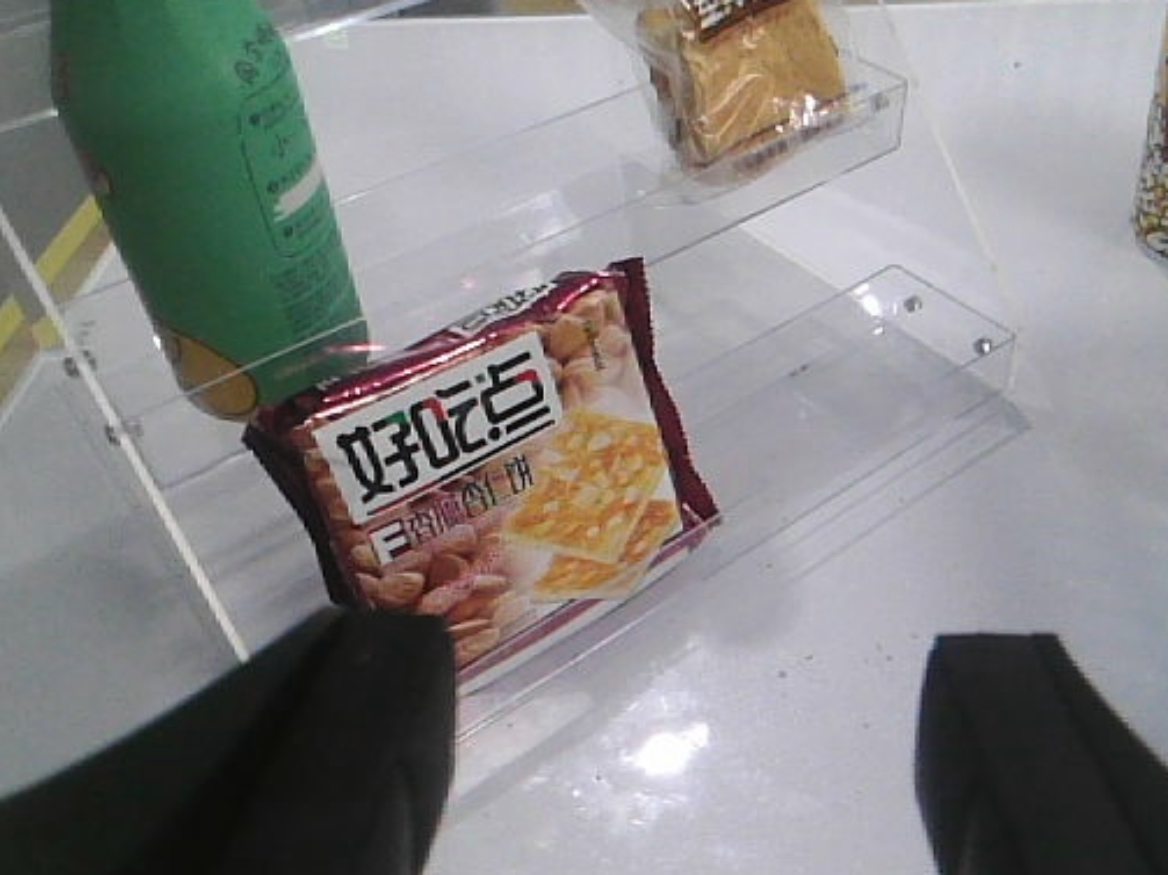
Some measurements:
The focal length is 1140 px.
What would you say the width of the dark-red cracker pack at 495,476 is? Tell me briefly. About 0.138 metres across.
Work out whether the dark-red cracker pack at 495,476 or the green bottle at 193,152 is the more distant one. Tell me briefly. The dark-red cracker pack is further away.
Find the depth of the bread at 753,59. Tell me briefly. 0.462 metres or so.
